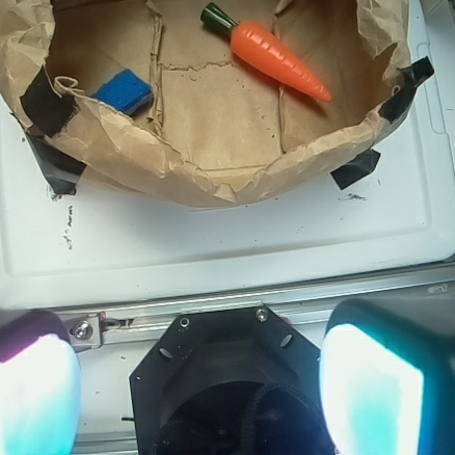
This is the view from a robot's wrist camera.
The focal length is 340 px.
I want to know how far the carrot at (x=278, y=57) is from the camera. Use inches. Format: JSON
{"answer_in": 10.4}
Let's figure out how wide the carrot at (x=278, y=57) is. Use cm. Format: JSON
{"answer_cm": 2.8}
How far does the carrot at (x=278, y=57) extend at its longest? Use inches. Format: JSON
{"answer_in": 5.1}
